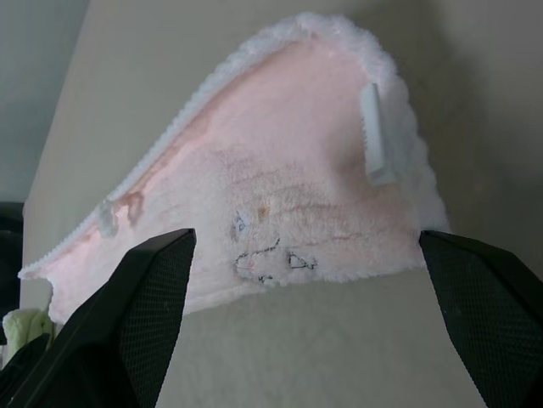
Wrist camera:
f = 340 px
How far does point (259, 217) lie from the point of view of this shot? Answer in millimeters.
146 mm
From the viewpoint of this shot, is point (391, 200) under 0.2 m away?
Yes
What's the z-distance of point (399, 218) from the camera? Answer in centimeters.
10.0 cm
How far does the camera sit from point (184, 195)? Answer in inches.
7.6 in
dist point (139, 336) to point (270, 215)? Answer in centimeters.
8.3 cm
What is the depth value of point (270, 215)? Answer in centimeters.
14.0 cm
